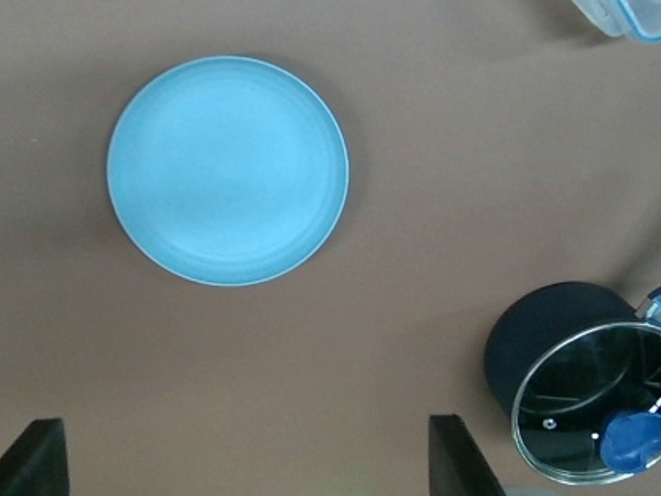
The point at <453, 112> is at a depth of 53 cm.
The range from the camera to the point at <614, 219> is 59 cm.
Between the point at <156, 283> and the point at <305, 493>, the one closer to the camera is the point at <156, 283>.
The range from the camera to the point at <626, 66> is 54 cm.
The point at <383, 230> is at a depth of 57 cm.
The point at <636, 107> is at a depth of 55 cm.
The point at <305, 493> and the point at <636, 107> sit about 50 cm from each other.
